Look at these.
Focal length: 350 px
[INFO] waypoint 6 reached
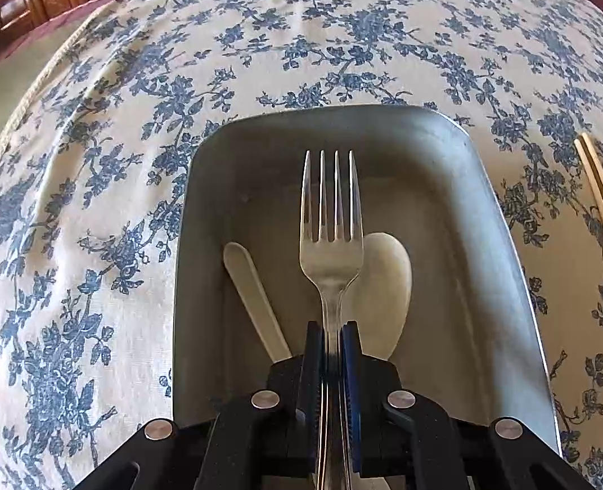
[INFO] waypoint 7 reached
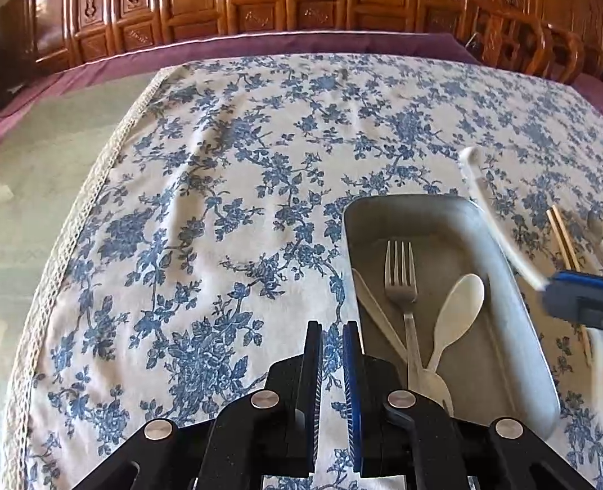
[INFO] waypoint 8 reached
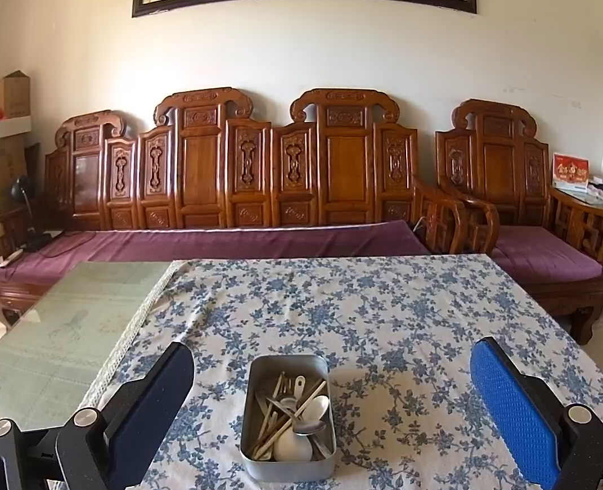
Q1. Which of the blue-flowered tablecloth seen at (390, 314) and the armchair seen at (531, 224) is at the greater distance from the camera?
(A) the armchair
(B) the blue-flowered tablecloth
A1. (A) the armchair

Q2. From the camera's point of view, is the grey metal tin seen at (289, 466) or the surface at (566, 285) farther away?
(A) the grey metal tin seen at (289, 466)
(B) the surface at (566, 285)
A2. (B) the surface at (566, 285)

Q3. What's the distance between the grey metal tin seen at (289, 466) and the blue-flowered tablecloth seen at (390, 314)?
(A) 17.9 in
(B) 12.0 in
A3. (A) 17.9 in

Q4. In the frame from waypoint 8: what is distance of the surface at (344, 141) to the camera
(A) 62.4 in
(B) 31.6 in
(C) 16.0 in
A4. (A) 62.4 in

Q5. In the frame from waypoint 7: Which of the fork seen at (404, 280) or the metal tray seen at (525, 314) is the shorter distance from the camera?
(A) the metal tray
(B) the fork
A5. (A) the metal tray

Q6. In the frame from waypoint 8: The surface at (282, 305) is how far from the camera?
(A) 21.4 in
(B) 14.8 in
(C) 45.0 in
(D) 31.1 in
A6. (D) 31.1 in

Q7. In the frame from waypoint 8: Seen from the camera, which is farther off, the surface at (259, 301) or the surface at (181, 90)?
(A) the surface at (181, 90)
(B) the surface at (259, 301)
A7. (A) the surface at (181, 90)

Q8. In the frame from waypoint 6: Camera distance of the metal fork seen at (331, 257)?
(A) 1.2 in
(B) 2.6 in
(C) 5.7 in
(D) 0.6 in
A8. (C) 5.7 in

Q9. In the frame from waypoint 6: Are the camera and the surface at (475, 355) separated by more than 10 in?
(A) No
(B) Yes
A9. (A) No

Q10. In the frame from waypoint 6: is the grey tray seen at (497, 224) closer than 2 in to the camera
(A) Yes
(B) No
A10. (B) No

